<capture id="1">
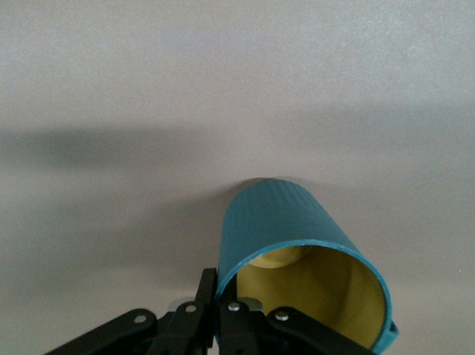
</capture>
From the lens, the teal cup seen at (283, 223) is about 14.1 cm away.
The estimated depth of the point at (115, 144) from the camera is 20.5 cm.
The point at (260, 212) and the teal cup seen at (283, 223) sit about 2.0 cm from each other.
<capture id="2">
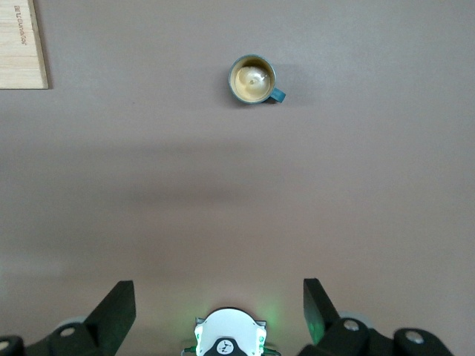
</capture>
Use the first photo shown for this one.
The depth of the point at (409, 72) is 19.5 cm.
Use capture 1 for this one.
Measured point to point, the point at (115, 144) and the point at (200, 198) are 7.3 cm apart.
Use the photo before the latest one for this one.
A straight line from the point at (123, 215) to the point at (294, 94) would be 15.6 cm long.
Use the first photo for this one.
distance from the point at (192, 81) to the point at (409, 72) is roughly 14.9 cm
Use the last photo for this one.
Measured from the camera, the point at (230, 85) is 55.3 cm away.
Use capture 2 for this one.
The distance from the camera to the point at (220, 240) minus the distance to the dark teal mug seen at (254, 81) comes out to 10.5 cm.
